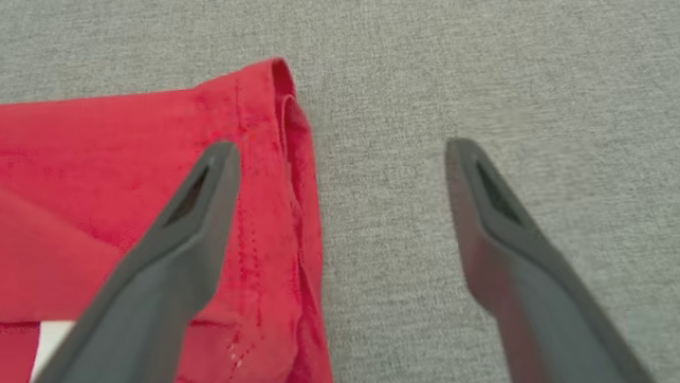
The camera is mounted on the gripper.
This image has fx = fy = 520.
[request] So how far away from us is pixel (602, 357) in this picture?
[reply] Somewhere near 7 cm.
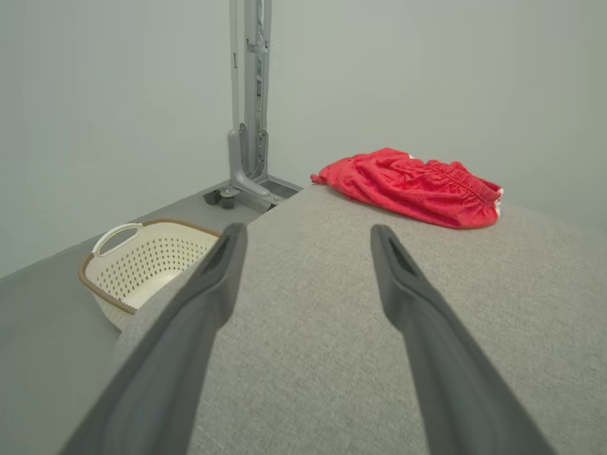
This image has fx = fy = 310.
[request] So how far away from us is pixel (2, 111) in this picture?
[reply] Somewhere near 50 cm.
